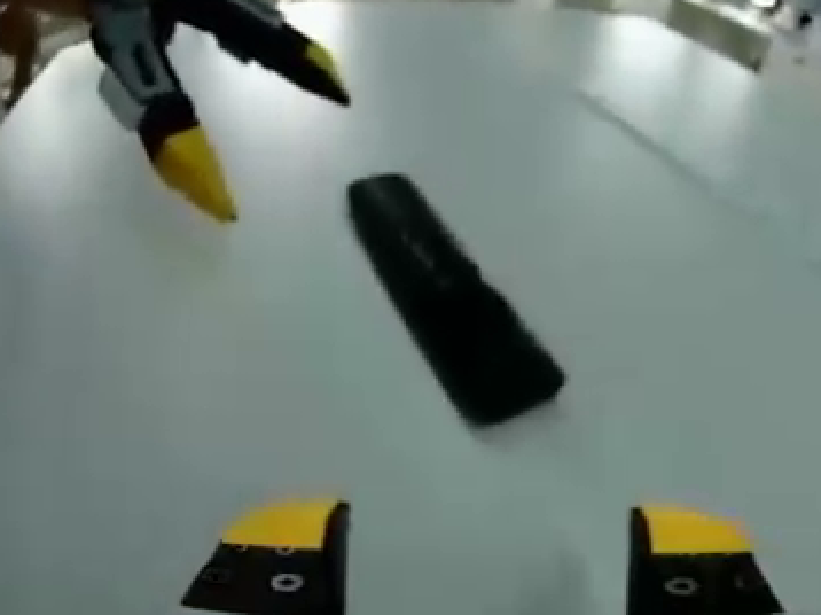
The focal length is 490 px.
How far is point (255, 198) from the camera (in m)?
0.25
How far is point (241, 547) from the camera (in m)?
0.08
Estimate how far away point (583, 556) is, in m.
0.14
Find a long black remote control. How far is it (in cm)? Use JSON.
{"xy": [491, 368], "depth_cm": 17.5}
